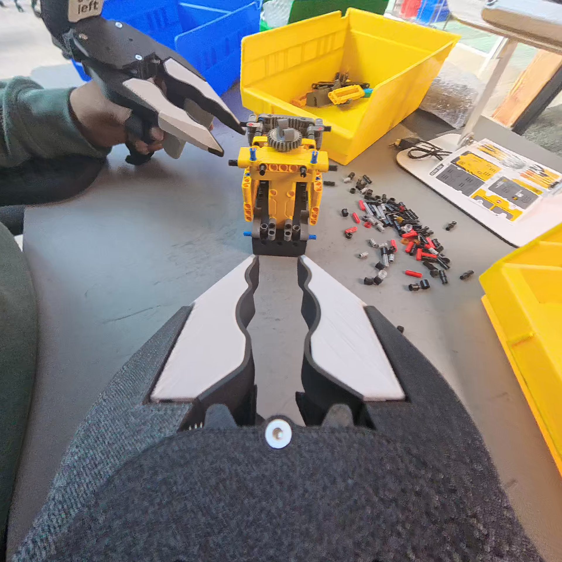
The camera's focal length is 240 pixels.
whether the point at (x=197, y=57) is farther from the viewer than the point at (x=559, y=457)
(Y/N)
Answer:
Y
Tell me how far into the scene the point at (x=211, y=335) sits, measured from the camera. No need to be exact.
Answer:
8 centimetres
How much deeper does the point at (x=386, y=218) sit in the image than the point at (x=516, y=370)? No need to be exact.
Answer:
10 centimetres
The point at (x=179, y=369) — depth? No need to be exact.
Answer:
7 centimetres
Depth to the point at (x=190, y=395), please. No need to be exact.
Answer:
6 centimetres
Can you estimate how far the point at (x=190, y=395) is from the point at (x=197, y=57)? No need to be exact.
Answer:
49 centimetres
